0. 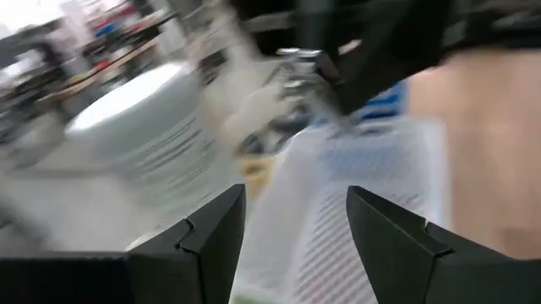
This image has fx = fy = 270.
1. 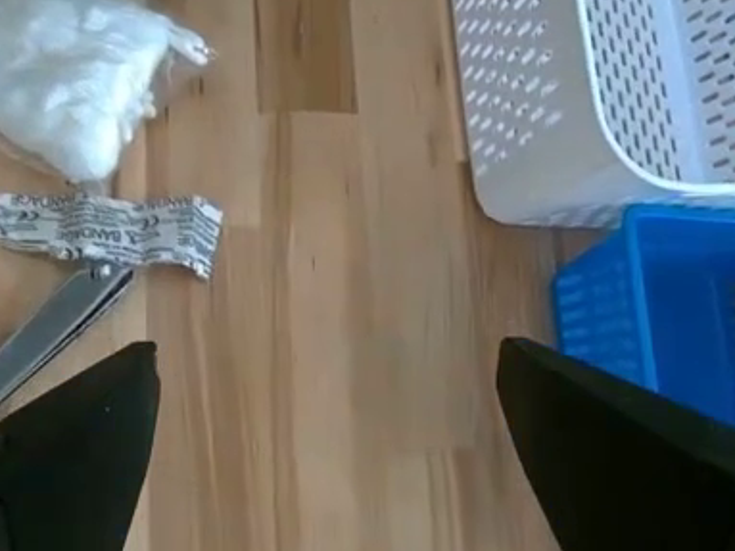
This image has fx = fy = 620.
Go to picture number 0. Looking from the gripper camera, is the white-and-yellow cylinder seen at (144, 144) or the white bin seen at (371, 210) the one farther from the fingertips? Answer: the white-and-yellow cylinder
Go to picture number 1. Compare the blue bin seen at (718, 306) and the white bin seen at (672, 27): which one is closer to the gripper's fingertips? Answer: the blue bin
